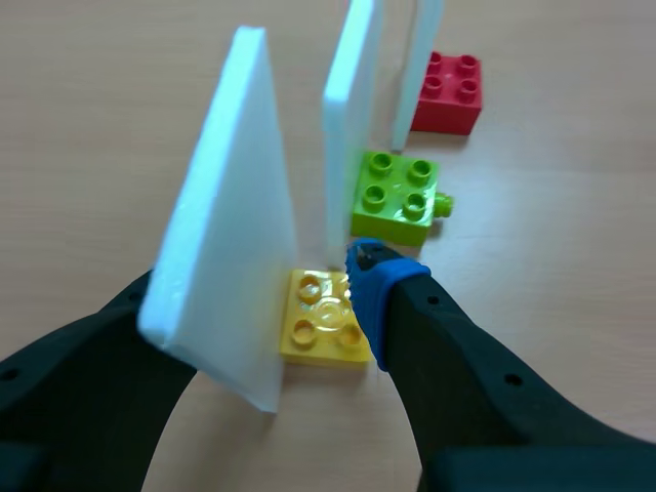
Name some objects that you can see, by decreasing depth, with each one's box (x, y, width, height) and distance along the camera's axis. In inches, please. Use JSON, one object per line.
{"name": "red toy brick", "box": [411, 51, 72, 84], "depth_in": 7.4}
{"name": "green toy brick", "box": [352, 152, 101, 94], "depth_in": 6.6}
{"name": "yellow toy brick", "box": [280, 270, 92, 96], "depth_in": 6.0}

